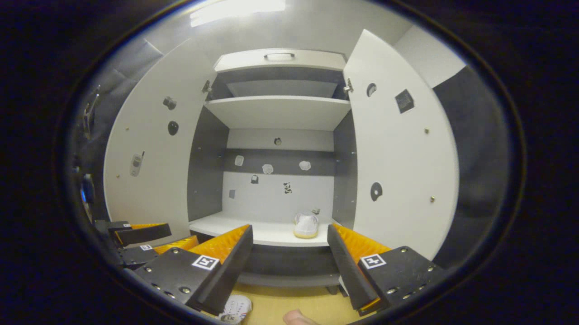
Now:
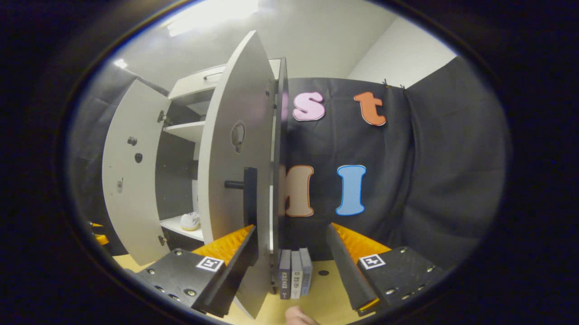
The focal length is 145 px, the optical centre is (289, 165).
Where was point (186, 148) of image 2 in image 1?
[221, 132]
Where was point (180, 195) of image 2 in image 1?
[211, 189]
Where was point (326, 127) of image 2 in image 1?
hidden
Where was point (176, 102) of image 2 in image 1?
[221, 77]
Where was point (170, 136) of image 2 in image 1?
[209, 114]
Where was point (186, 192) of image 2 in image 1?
[217, 185]
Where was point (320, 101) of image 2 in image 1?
hidden
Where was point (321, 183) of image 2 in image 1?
hidden
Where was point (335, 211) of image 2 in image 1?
hidden
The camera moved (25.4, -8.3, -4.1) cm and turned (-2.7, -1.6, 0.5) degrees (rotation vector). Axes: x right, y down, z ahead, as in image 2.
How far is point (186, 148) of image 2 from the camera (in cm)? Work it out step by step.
Same point in image 1: (221, 132)
Lens distortion: too large to triangulate
Depth ≈ 61.8 cm
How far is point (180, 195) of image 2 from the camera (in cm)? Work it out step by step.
Same point in image 1: (211, 189)
Lens distortion: too large to triangulate
Depth ≈ 56.8 cm
